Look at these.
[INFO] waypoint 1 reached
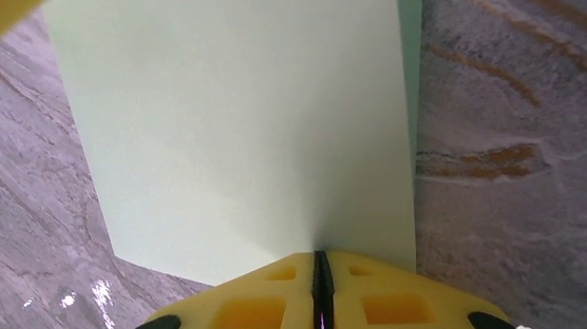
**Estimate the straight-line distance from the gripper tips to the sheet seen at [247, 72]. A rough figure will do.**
48 millimetres

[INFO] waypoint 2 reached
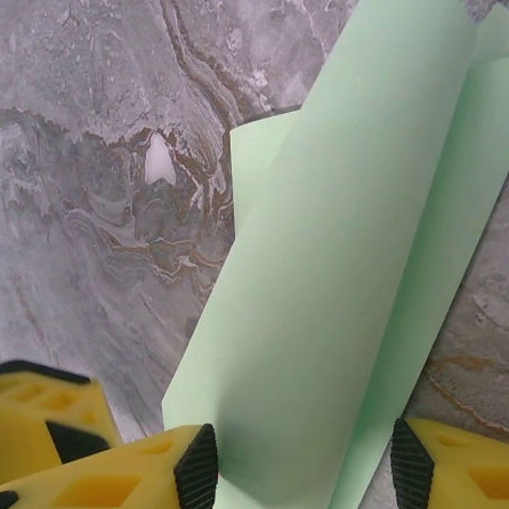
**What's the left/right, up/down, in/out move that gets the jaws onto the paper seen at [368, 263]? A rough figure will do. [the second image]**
right by 12 millimetres, up by 38 millimetres, forward by 8 millimetres

